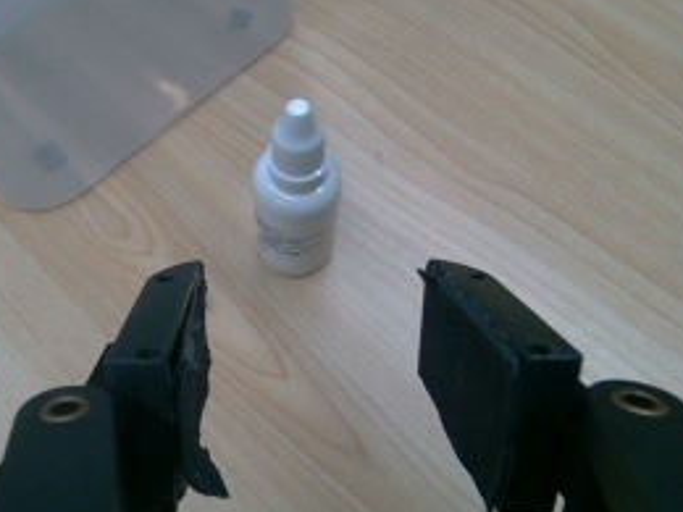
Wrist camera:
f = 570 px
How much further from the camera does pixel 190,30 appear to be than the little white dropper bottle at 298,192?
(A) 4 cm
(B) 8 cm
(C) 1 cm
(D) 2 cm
A
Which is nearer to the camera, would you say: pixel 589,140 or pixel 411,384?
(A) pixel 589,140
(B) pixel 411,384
B
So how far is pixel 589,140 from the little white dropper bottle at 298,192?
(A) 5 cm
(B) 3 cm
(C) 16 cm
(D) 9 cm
C
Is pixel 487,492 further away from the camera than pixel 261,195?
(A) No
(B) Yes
A
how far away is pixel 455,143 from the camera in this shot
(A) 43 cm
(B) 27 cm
B
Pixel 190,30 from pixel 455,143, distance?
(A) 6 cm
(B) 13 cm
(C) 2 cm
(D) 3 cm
B
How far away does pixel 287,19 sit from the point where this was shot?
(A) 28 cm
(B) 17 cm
A
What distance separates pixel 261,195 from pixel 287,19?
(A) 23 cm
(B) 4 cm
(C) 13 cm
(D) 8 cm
C
